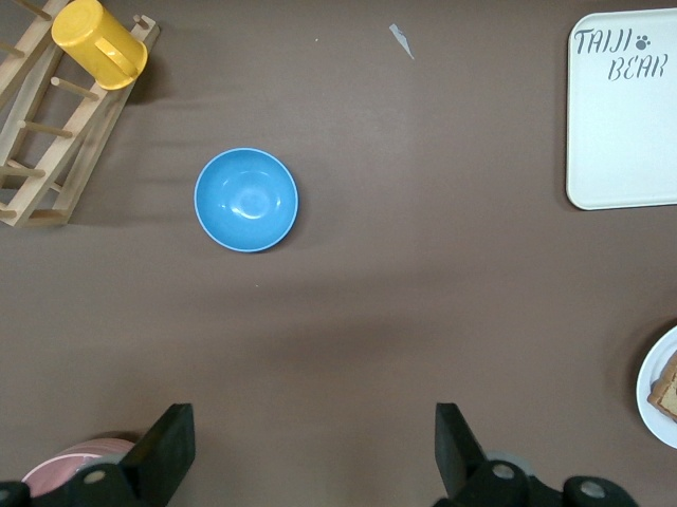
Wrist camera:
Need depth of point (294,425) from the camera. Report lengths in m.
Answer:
0.635
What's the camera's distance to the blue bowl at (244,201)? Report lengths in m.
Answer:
0.571
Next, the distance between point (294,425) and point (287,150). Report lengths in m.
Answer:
0.415
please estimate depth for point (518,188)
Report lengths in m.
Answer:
0.589
